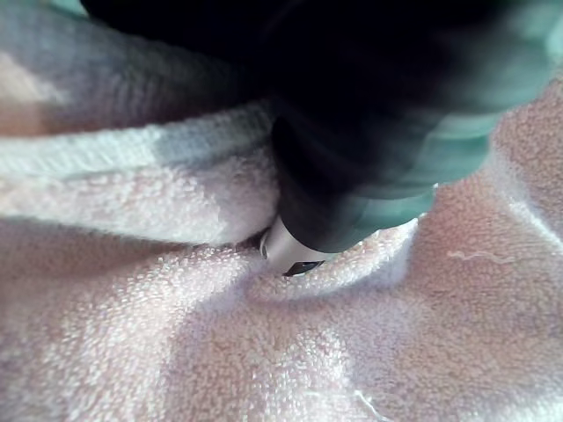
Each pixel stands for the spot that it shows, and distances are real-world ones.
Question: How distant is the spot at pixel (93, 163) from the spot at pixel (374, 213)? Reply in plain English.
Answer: Measured point to point, the spot at pixel (374, 213) and the spot at pixel (93, 163) are 3.6 in apart.

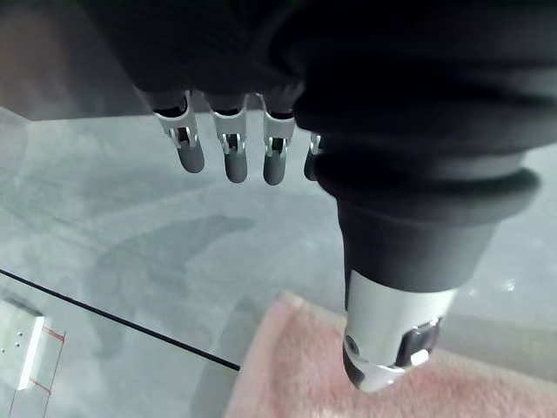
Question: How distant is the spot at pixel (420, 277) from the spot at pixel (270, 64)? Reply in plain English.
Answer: Measured point to point, the spot at pixel (270, 64) and the spot at pixel (420, 277) are 2.3 in apart.

